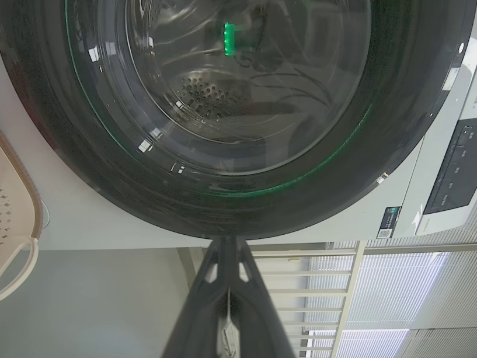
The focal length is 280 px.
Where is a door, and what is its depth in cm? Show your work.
Position in the image: (408, 111)
Edge pixels: (34, 116), (436, 116)
Size in pixels = 436 − 34 = 402 px
Physical size ≈ 43.5 cm
Depth = focal length × physical size / size in pixels = 280 × 43.5 / 402 = 30.3 cm
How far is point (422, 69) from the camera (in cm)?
26.3
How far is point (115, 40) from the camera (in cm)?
32.1
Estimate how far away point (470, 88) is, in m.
0.322
